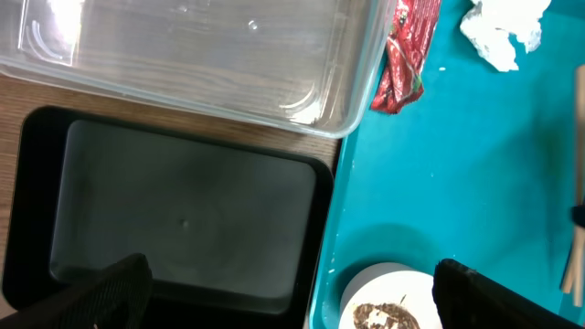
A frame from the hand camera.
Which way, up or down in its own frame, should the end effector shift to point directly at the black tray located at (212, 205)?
For pointing at the black tray located at (212, 205), the required vertical shift in the tool frame is down.
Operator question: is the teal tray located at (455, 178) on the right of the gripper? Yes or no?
Yes
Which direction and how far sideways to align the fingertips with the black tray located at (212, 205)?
Best guess: 8.2 cm to the left.
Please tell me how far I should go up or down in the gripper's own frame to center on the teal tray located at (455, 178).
The up/down move of the end effector in its own frame that lines it up with the teal tray located at (455, 178) is 7.9 cm down.
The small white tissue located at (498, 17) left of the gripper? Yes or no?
No
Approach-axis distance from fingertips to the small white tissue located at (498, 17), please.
Roughly 23.2 cm ahead of the tips.
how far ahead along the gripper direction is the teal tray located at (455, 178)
Around 20.5 cm to go.
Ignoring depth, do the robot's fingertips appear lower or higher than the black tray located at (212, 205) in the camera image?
The robot's fingertips are lower in the camera image.
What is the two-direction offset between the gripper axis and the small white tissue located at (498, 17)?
Move the gripper 18.9 cm to the right and 7.5 cm up.
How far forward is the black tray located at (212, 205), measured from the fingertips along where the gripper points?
Close to 18.5 cm.
